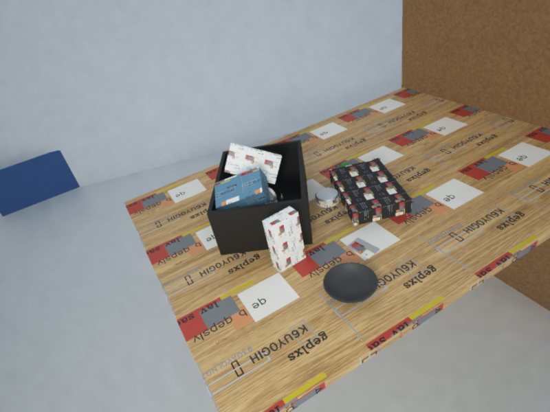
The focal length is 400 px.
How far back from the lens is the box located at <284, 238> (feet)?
3.7 feet
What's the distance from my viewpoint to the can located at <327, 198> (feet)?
4.5 feet
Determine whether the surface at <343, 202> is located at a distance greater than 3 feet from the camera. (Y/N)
Y
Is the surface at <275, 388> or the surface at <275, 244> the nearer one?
the surface at <275, 388>
